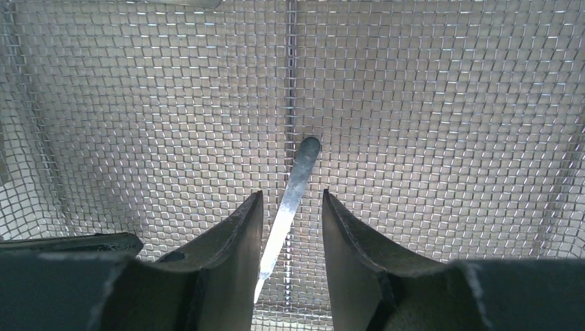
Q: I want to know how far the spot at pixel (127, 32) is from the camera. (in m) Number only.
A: 0.159
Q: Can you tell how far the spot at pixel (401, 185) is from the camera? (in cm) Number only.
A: 17.5
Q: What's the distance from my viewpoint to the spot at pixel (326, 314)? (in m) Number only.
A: 0.215
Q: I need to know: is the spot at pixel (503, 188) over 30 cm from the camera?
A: no
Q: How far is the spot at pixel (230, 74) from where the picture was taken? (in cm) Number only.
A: 16.2
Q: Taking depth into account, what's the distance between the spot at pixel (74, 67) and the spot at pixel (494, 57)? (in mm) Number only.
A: 227
